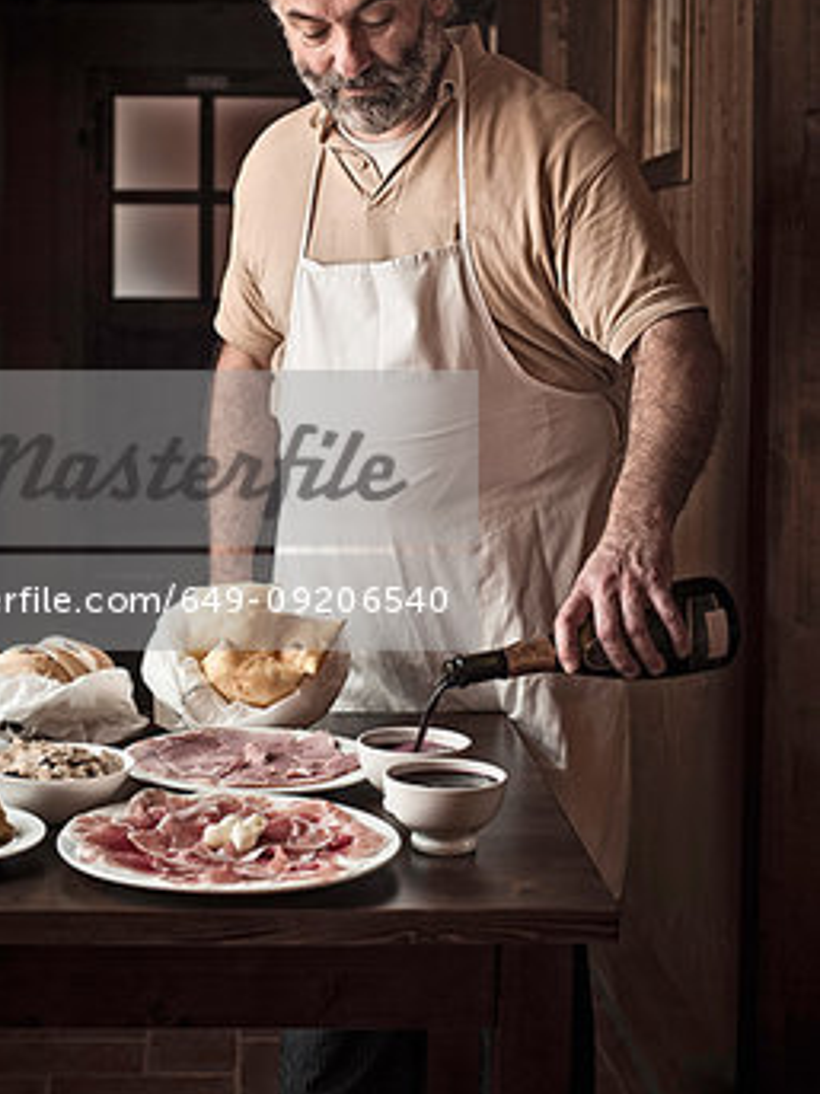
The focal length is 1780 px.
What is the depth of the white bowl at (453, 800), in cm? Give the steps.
Endpoints: (382, 795), (505, 795)
Real size ≈ 11.5 cm
Size in pixels = 505 - 382 = 123 px
Distance = focal length * real size / size in pixels = 1780 * 11.5 / 123 = 166.4 cm
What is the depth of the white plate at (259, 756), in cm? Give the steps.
Endpoints: (125, 756), (360, 762)
Real size ≈ 24.7 cm
Size in pixels = sqrt((360 - 125)^2 + (762 - 756)^2) = 235 px
Distance = focal length * real size / size in pixels = 1780 * 24.7 / 235 = 187.1 cm
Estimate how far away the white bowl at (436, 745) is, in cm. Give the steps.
Endpoints: (365, 778), (468, 736)
Real size ≈ 11.7 cm
Size in pixels = sqrt((468 - 365)^2 + (778 - 736)^2) = 111 px
Distance = focal length * real size / size in pixels = 1780 * 11.7 / 111 = 187.6 cm
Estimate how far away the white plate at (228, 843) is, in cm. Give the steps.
Endpoints: (57, 836), (399, 851)
Real size ≈ 30.4 cm
Size in pixels = sqrt((399 - 57)^2 + (851 - 836)^2) = 342 px
Distance = focal length * real size / size in pixels = 1780 * 30.4 / 342 = 158.2 cm
